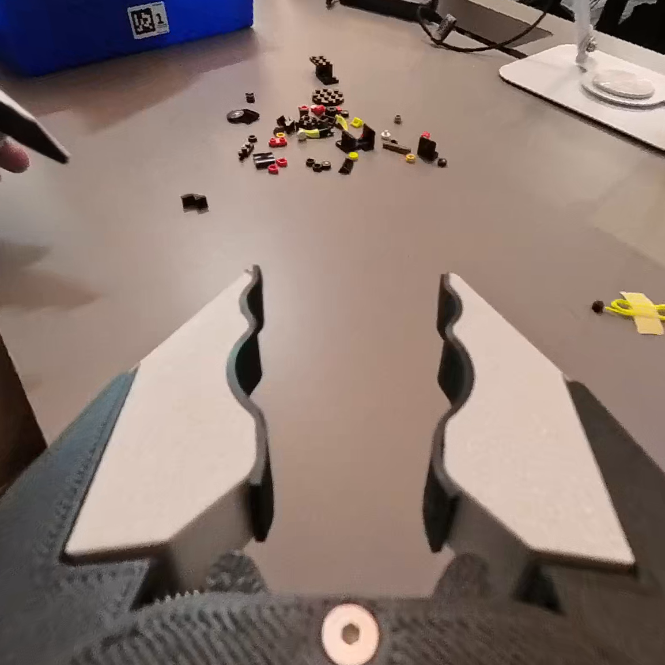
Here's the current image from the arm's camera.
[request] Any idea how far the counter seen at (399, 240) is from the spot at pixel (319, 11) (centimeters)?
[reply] roughly 47.5 centimeters
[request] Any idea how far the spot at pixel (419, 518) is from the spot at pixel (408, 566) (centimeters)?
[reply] roughly 2.0 centimeters
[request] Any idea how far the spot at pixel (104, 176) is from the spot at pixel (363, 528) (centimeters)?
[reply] roughly 31.9 centimeters
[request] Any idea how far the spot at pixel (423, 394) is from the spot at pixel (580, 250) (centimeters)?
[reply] roughly 17.3 centimeters
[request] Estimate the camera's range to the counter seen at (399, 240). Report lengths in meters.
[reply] The counter seen at (399, 240) sits about 0.321 meters away.
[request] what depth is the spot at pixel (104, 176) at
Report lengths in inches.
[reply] Roughly 14.2 inches from the viewpoint.
